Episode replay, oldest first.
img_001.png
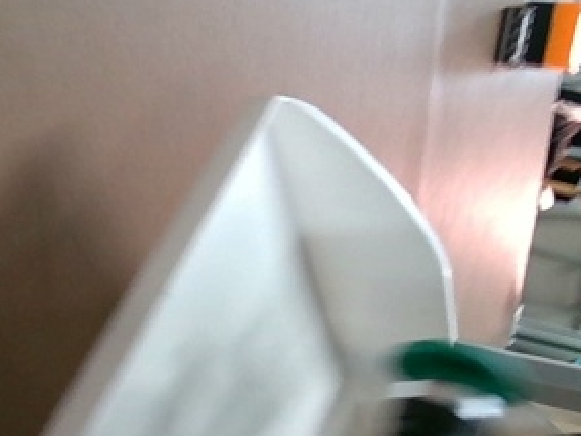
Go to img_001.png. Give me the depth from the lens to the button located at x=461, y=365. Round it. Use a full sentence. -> Relative to the camera, the button located at x=461, y=365 sits at a depth of 32cm.
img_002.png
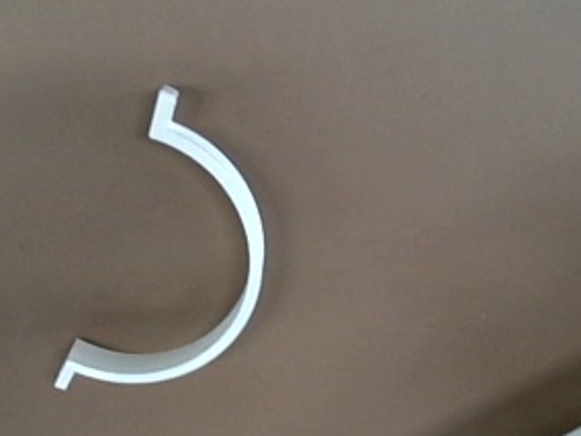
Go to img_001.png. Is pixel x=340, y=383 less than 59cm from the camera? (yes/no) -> yes
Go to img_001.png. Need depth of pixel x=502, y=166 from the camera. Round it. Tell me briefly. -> The camera is separated from pixel x=502, y=166 by 117cm.
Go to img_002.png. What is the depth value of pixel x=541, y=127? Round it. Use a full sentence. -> By my estimate, pixel x=541, y=127 is 45cm from the camera.
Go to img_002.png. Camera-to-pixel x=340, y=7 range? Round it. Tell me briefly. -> Pixel x=340, y=7 appears at a camera distance of 43cm.
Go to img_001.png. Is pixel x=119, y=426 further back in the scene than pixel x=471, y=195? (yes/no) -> no
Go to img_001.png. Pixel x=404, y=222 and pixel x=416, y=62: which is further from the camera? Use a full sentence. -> In terms of distance to the camera, between pixel x=404, y=222 and pixel x=416, y=62 the larger belongs to pixel x=416, y=62.
